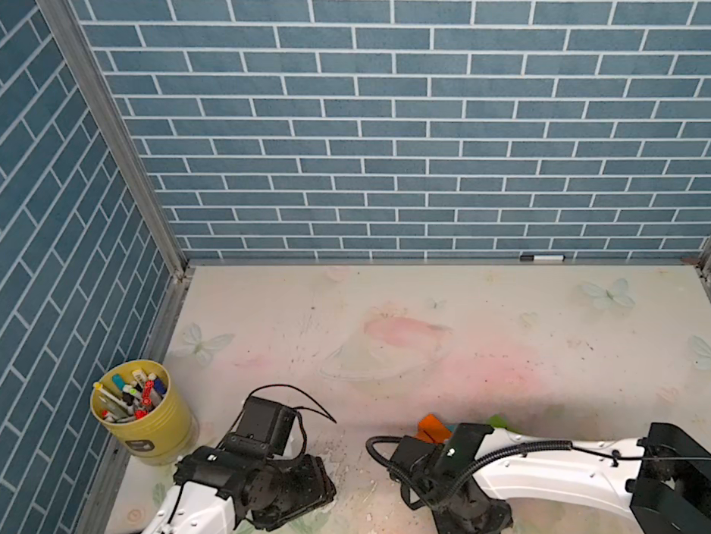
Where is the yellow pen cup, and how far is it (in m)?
(138, 403), 0.900 m
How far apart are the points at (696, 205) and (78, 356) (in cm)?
120.3
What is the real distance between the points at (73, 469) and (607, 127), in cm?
108.7
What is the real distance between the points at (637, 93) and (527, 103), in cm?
18.7
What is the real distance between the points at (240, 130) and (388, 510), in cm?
71.7
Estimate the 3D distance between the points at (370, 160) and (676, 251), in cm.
71.5
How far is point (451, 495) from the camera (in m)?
0.619
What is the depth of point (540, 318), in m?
1.147
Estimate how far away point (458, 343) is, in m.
1.104
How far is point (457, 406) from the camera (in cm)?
101.2
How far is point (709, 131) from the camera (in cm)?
102.9
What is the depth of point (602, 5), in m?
0.857
